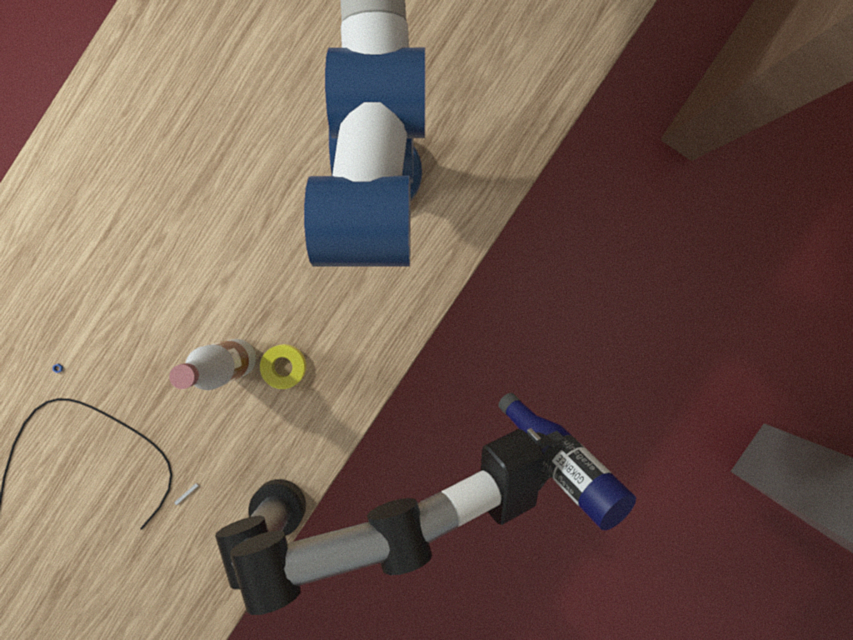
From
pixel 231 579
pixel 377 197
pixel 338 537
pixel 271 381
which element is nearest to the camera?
pixel 377 197

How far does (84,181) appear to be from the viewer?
1017mm

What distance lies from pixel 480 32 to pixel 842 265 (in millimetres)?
1206

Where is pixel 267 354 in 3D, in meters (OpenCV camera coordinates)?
(-0.242, 0.053, 1.008)

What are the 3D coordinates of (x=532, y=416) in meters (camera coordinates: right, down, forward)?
(0.150, 0.136, 0.936)

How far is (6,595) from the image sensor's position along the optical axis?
1043mm

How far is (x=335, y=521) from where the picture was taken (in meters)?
1.692

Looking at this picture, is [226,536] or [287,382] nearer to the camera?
[226,536]

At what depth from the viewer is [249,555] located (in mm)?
724

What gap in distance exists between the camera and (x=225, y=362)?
883 millimetres

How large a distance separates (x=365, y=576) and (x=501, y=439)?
1.023 metres

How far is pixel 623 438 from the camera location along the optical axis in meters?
1.683

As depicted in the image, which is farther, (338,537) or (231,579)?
(231,579)

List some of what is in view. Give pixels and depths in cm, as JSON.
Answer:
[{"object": "bottle", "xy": [214, 365], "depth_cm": 86.2}]

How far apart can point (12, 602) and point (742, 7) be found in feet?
6.489

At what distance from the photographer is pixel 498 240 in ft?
5.456

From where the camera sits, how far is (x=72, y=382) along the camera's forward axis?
102.9 centimetres

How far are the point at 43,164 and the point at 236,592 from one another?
0.728 metres
